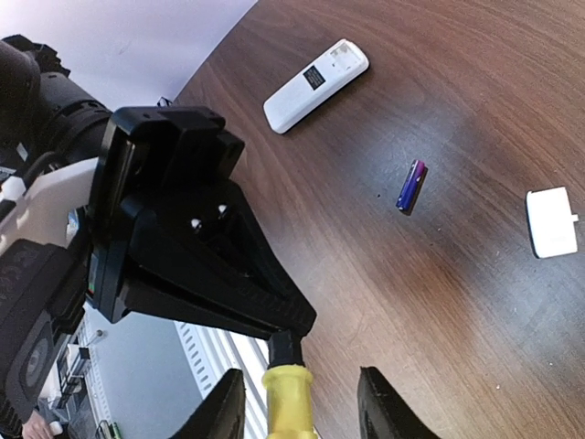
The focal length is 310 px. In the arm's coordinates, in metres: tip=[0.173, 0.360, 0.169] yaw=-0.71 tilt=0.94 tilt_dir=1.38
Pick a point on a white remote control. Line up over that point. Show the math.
White remote control: at (344, 61)
Spot straight below the gripper: (308, 381)
Gap right in the image ≈ -0.025 m, ignoring height (the point only appears right of the landing spot because of the viewpoint)
Gap up in the image ≈ 0.286 m
Image right, in the arm's axes = (cos(yaw), sin(yaw)) = (cos(-0.71), sin(-0.71)) = (0.758, -0.652)
Image up, in the arm's axes = (-sin(yaw), cos(yaw)) = (0.652, 0.758)
Move = gap right · image right + gap up · image up = -0.025 · (0.758, -0.652) + 0.286 · (0.652, 0.758) = (0.168, 0.233) m
Goal = tip + move = (0.173, 0.360) + (0.168, 0.233) = (0.341, 0.593) m
Distance to move = √(0.168² + 0.233²) = 0.287 m
Lined up already (within 0.02 m)? 0.287 ≥ 0.02, so no
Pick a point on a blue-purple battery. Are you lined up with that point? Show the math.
Blue-purple battery: at (417, 171)
Spot straight below the gripper: (308, 381)
Gap right in the image ≈ 0.020 m
Gap up in the image ≈ 0.137 m
Image right, in the arm's axes = (cos(yaw), sin(yaw)) = (cos(-0.71), sin(-0.71)) = (0.758, -0.652)
Image up, in the arm's axes = (-sin(yaw), cos(yaw)) = (0.652, 0.758)
Move = gap right · image right + gap up · image up = 0.020 · (0.758, -0.652) + 0.137 · (0.652, 0.758) = (0.104, 0.091) m
Goal = tip + move = (0.173, 0.360) + (0.104, 0.091) = (0.277, 0.451) m
Distance to move = √(0.104² + 0.091²) = 0.138 m
Lined up (within 0.02 m)? 0.138 ≥ 0.02, so no
